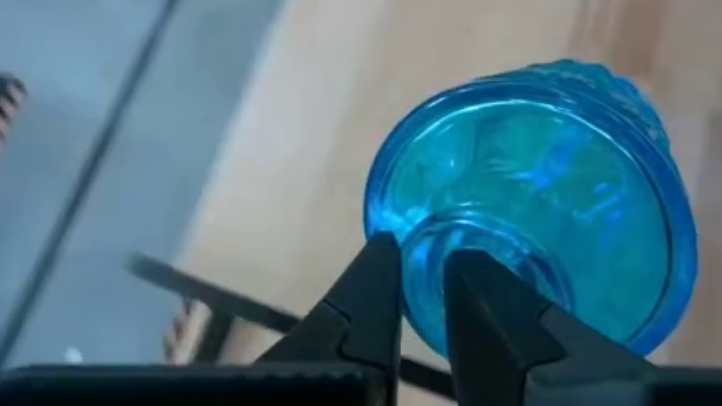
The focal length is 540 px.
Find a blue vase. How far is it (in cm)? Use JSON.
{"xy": [524, 169], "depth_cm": 10.4}
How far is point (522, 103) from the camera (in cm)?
10.7
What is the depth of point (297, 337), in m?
0.065
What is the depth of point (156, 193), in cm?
165.1
